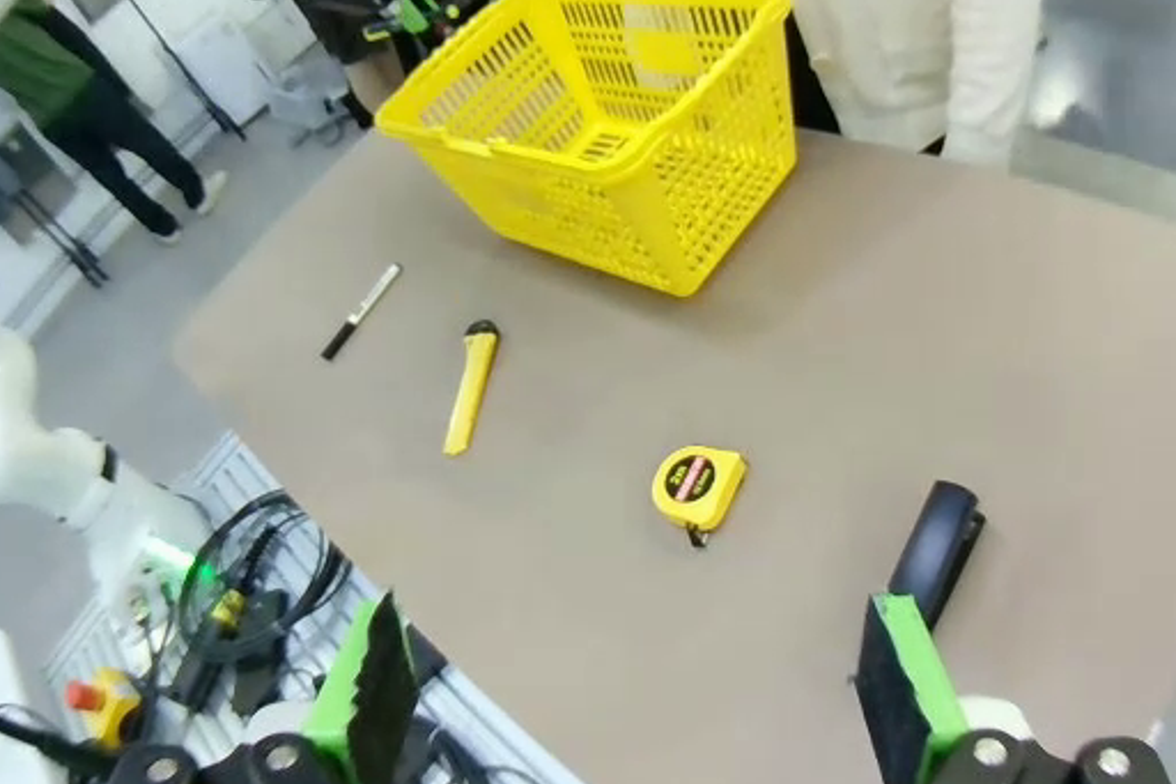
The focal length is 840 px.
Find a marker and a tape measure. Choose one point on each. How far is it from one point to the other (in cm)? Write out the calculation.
Marker: pixel (357, 318), depth ≈ 98.2 cm
Tape measure: pixel (694, 490), depth ≈ 58.0 cm
Offset across the image ≈ 39.2 cm
Depth offset = 98.2 − 58.0 = 40.2 cm
Straight-line distance = √(offset across the image² + depth offset²) = √(39.2² + 40.2²) = 56.1 cm
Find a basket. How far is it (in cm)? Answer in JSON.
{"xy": [607, 116], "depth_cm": 89.2}
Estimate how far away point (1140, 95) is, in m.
1.734
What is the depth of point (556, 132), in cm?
90.2
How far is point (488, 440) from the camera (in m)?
0.775
